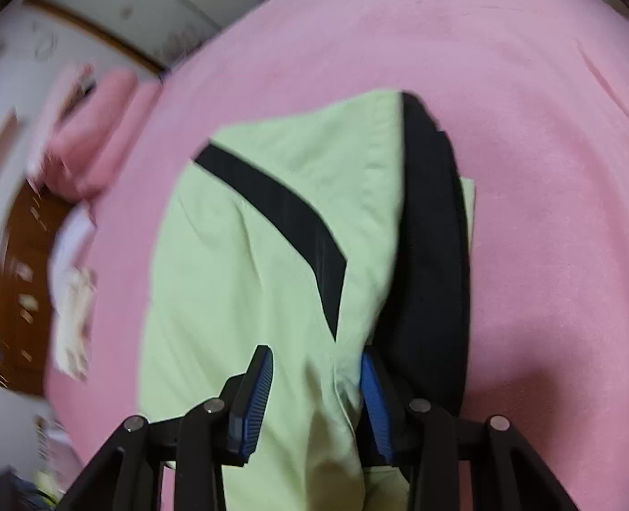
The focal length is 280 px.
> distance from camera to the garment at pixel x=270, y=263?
197 millimeters
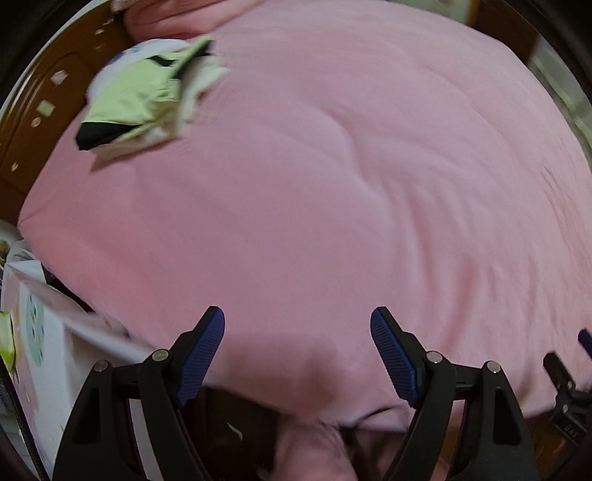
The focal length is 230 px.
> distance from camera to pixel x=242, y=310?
239 millimeters
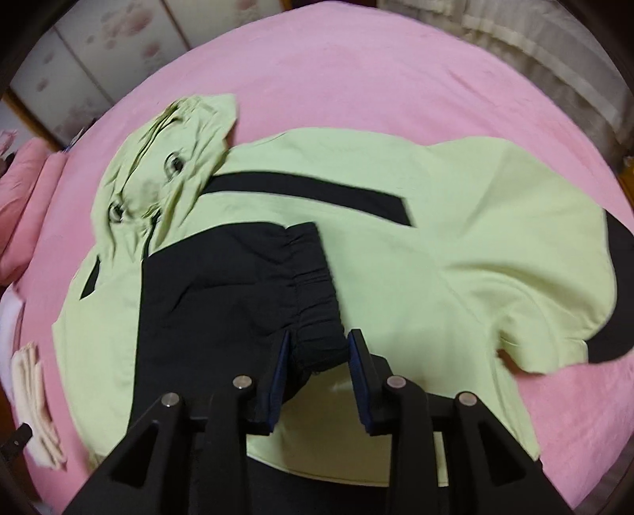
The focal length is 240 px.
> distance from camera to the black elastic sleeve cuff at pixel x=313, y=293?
146 millimeters
